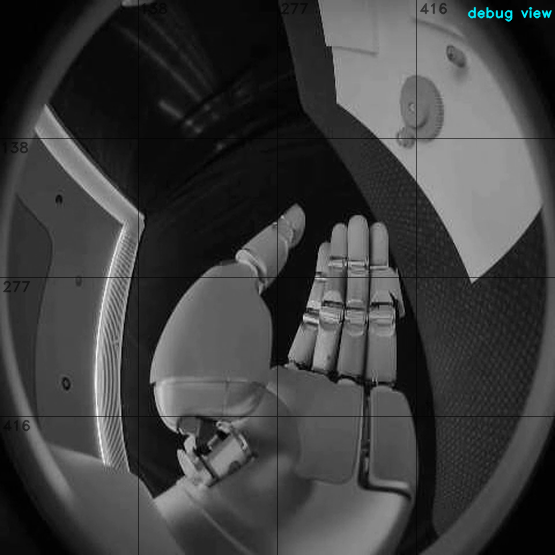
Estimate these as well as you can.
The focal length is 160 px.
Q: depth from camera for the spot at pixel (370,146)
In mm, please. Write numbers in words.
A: Two hundred nine millimetres.
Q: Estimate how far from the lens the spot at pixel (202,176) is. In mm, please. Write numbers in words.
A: One thousand one hundred ninety-one millimetres.
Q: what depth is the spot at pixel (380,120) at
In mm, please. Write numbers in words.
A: One hundred fifty-seven millimetres.
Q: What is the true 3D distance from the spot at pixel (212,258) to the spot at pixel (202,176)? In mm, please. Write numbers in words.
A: Seven hundred sixty-one millimetres.
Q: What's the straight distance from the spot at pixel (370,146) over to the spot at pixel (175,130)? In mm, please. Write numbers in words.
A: One thousand three hundred ninety-seven millimetres.
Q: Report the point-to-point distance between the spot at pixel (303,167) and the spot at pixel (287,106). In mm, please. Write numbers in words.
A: Five hundred thirty-eight millimetres.
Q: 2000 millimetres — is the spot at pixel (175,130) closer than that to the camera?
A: Yes.
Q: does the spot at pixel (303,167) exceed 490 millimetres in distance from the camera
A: Yes.
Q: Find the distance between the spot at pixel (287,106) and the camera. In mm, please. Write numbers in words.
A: Nine hundred forty-four millimetres.
